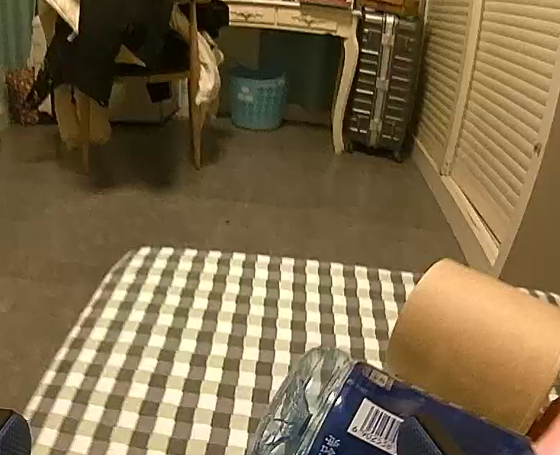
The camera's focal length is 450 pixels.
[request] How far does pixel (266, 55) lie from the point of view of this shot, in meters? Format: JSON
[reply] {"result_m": 2.334}
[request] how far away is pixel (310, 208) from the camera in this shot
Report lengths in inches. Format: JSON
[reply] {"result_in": 64.1}
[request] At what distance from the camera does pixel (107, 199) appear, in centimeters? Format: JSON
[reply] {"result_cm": 150.5}
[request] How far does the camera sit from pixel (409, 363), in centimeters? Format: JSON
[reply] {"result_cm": 21.4}
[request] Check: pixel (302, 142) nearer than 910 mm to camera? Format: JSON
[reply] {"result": false}
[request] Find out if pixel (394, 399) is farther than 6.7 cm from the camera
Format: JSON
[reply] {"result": true}
